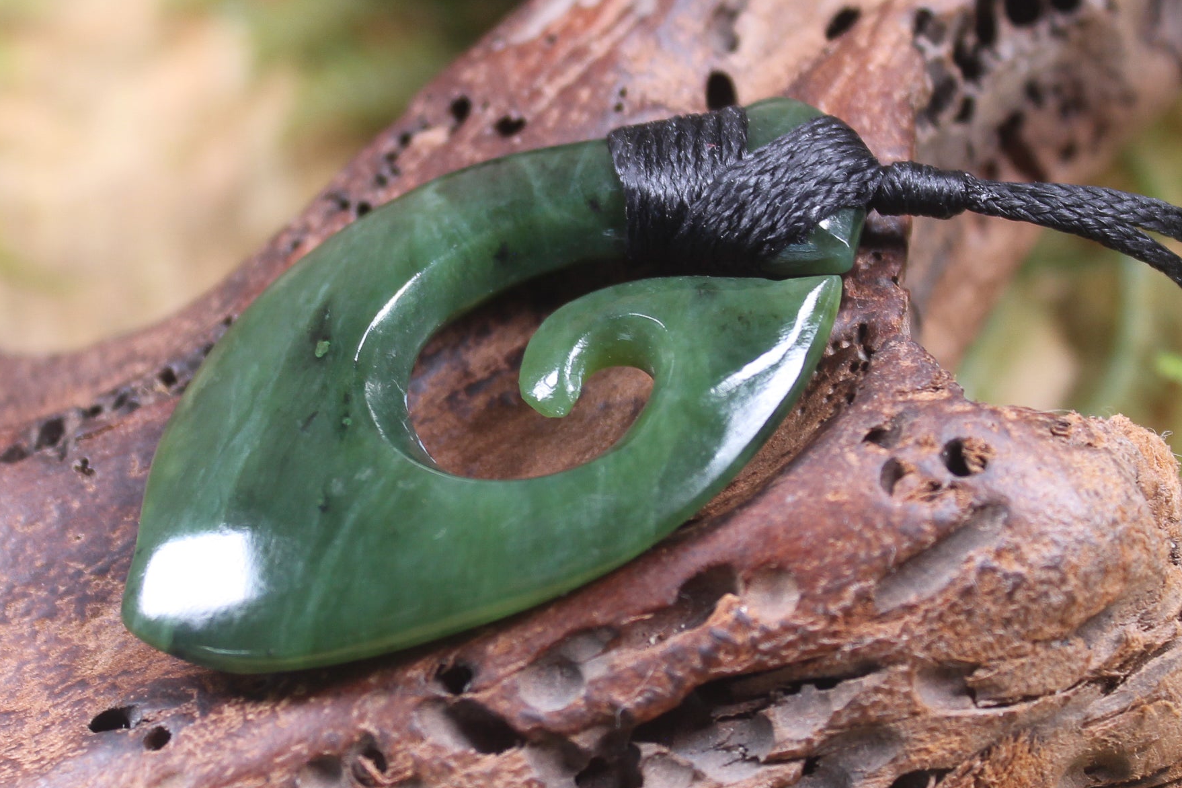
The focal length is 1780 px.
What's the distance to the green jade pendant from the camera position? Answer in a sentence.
The depth at the green jade pendant is 3.9 in.

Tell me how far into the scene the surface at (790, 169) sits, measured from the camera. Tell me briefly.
The surface at (790, 169) sits 4.1 in from the camera.

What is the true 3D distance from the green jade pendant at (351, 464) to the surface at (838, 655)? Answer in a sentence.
The 3D distance between the green jade pendant at (351, 464) and the surface at (838, 655) comes to 1.1 in.

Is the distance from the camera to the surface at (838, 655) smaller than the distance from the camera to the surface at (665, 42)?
Yep

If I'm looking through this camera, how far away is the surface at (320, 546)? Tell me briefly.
The surface at (320, 546) is at a depth of 3.8 in.

